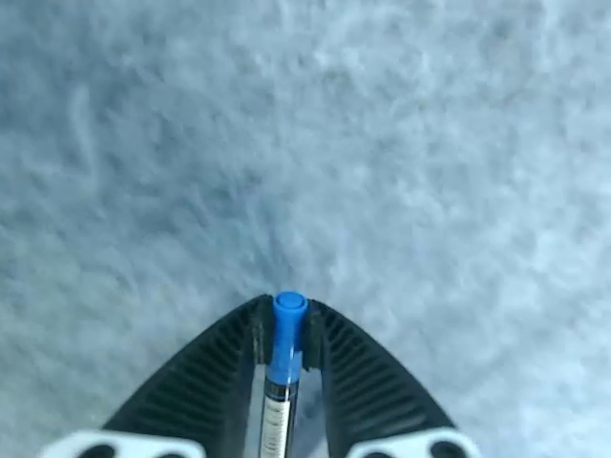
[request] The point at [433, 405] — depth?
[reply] 9 centimeters.
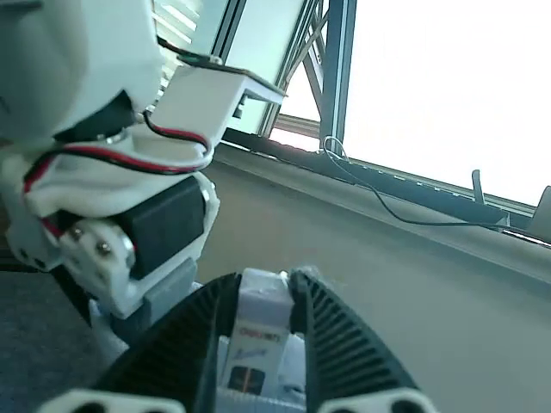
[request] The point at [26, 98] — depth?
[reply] 11 centimeters.
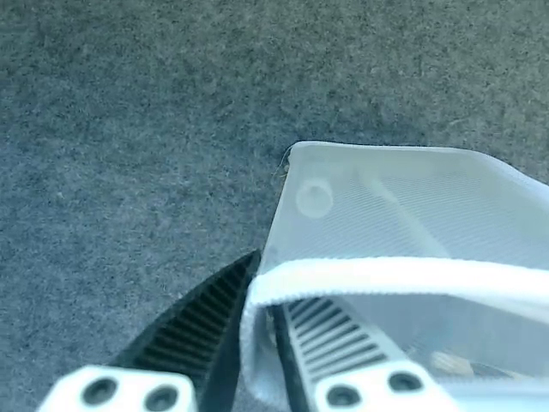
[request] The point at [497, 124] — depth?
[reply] 28 centimeters.
